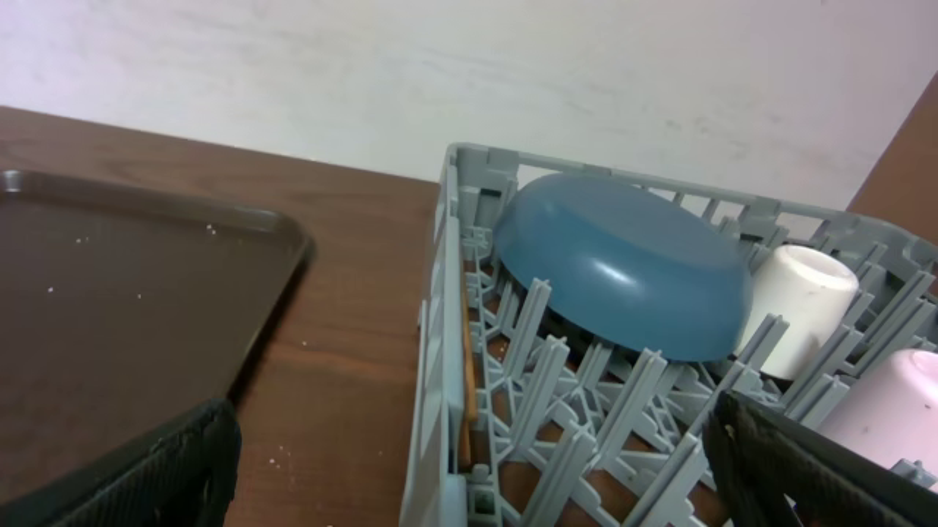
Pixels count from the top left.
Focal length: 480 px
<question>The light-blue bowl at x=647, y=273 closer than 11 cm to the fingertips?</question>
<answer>no</answer>
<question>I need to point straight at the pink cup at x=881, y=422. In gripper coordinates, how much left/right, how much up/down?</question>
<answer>right: 22.2 cm / down: 11.2 cm</answer>
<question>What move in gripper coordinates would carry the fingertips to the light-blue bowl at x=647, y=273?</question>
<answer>right: 11.0 cm / down: 5.6 cm / forward: 19.0 cm</answer>
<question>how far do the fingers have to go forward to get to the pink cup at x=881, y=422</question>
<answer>approx. 12.4 cm</answer>
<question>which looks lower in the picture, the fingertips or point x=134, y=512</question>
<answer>point x=134, y=512</answer>
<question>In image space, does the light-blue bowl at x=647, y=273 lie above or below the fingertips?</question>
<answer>above</answer>
